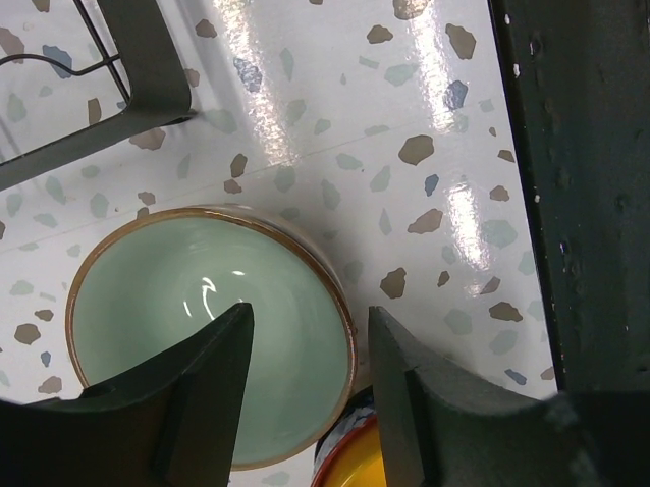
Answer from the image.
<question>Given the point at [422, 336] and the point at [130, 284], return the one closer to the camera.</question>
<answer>It's the point at [130, 284].</answer>
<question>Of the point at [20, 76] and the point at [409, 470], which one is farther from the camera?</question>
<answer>Probably the point at [20, 76].</answer>
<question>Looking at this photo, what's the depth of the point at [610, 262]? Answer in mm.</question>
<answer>I'd say 217 millimeters.</answer>
